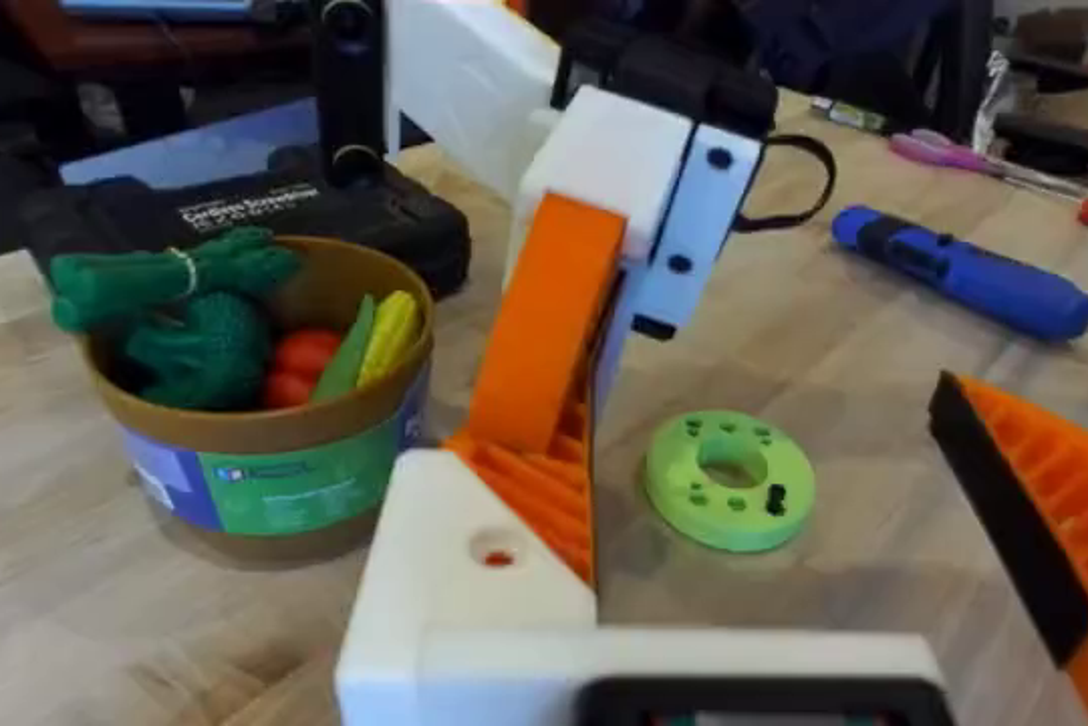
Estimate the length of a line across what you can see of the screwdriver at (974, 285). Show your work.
Physical size ≈ 4.5 cm
Edges: (967, 306), (987, 251)
Size in pixels = √((987 − 967)² + (306 − 251)²) = 59 px
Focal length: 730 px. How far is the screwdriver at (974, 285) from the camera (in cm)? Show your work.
Depth = focal length × physical size / size in pixels = 730 × 4.5 / 59 = 55.7 cm
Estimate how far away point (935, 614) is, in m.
0.347
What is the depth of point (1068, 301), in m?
0.523
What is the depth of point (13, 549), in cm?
32.2
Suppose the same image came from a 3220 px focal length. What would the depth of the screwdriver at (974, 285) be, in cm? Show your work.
Depth = focal length × physical size / size in pixels = 3220 × 4.5 / 59 = 245.6 cm
